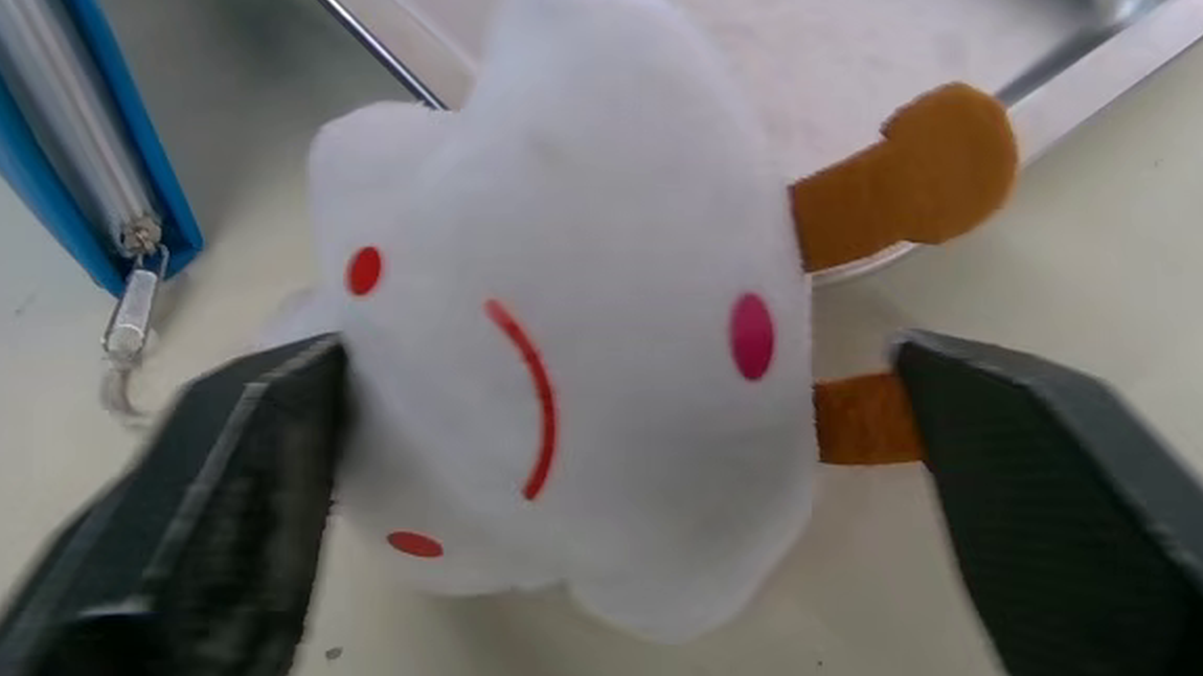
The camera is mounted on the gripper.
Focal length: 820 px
Before I do anything, I need to know how wide the small white plush toy is.
6.6 centimeters.

Where along the depth axis is the small white plush toy, counting from the camera?
8.4 centimeters.

